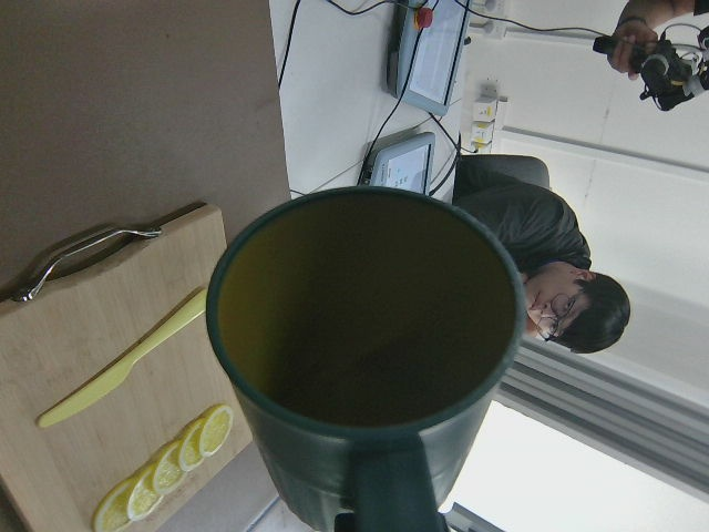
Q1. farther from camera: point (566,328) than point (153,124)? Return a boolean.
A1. true

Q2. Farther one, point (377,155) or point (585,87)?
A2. point (585,87)

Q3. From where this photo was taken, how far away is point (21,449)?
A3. 15.2 in

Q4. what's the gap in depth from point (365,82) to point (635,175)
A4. 52.8 in

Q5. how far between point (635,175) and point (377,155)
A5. 67.6 in

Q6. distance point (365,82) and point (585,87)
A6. 64.9 in

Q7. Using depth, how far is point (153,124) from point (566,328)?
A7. 43.3 in

